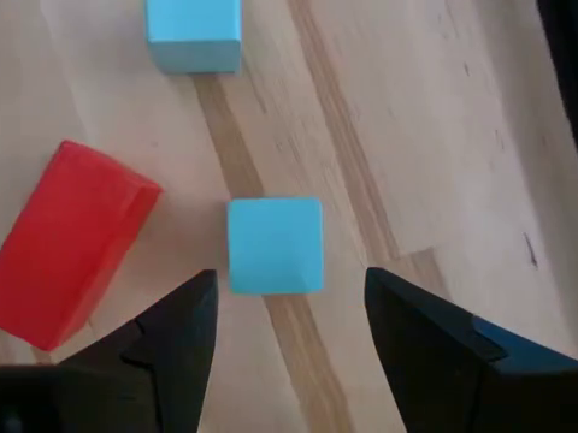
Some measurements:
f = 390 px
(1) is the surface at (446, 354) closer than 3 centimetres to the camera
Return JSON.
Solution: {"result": false}
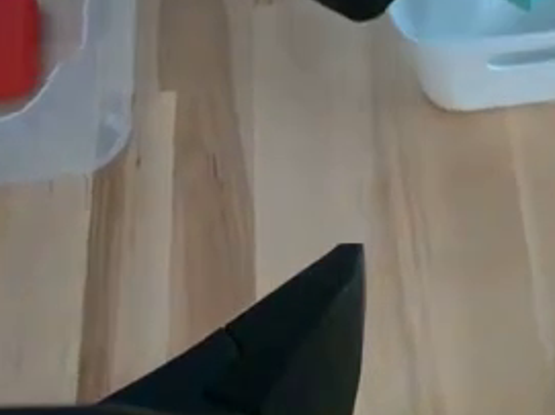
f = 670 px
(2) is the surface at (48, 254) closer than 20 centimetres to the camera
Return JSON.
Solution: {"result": false}
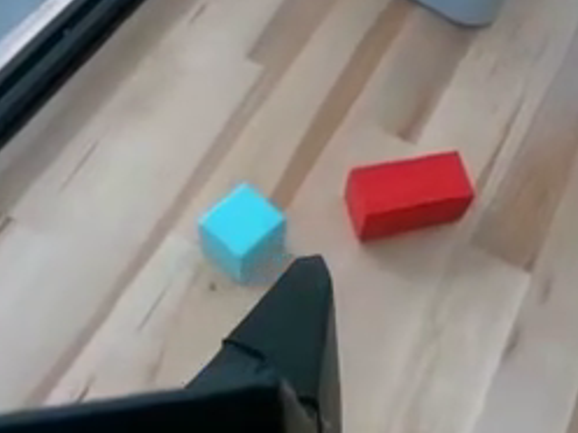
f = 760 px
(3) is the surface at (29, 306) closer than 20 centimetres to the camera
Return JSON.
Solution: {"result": false}
